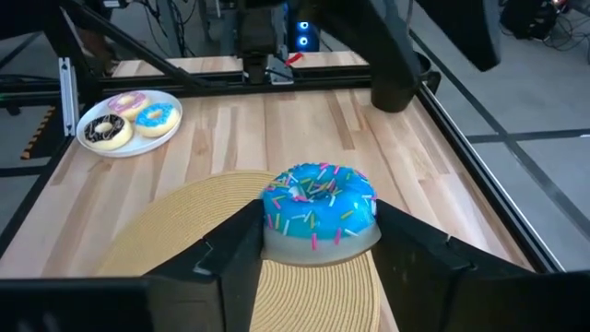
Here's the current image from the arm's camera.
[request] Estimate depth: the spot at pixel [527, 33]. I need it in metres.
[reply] 2.990 metres
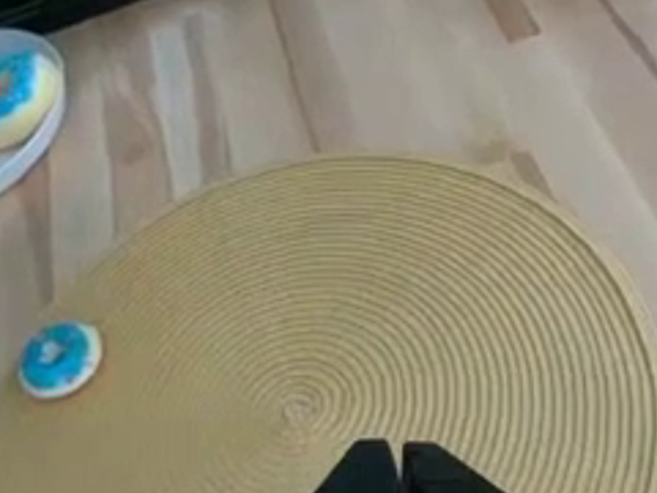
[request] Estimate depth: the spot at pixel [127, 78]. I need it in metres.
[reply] 0.686 metres
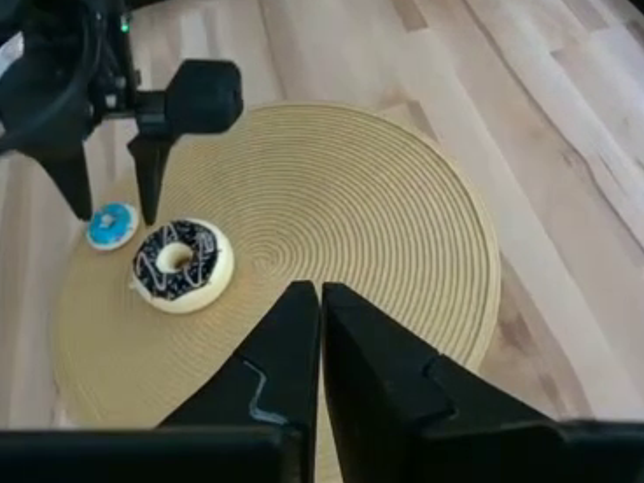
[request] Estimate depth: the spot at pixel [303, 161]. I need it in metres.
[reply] 0.522 metres
